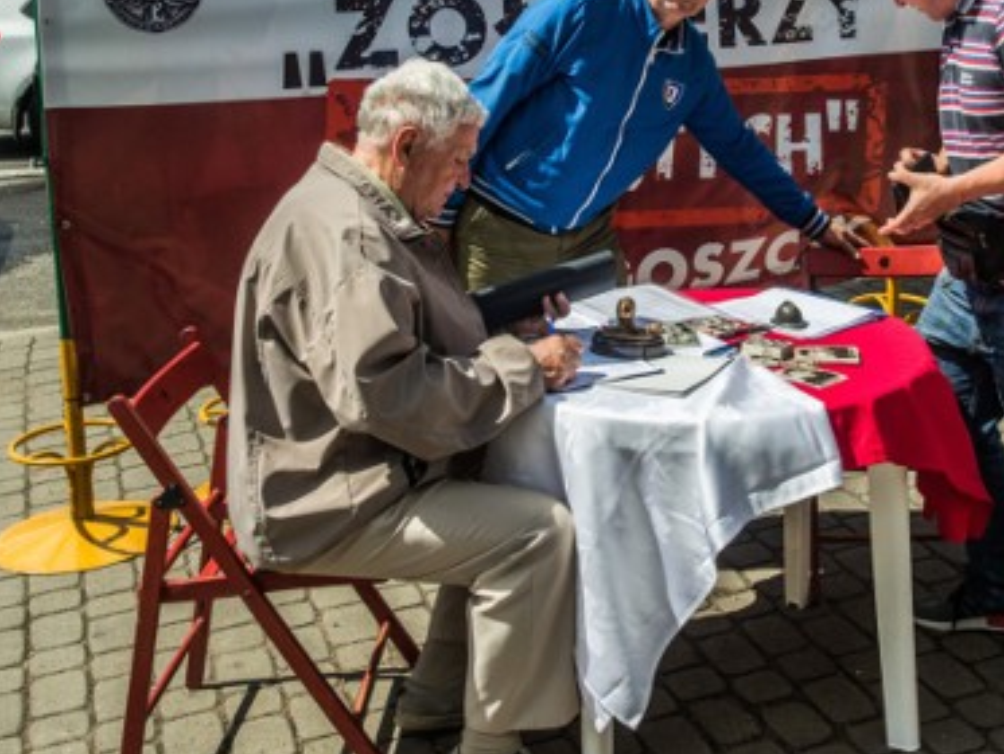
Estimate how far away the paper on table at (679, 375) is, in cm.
321.3
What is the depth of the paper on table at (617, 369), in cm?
329.1
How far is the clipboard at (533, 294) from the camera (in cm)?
347.9
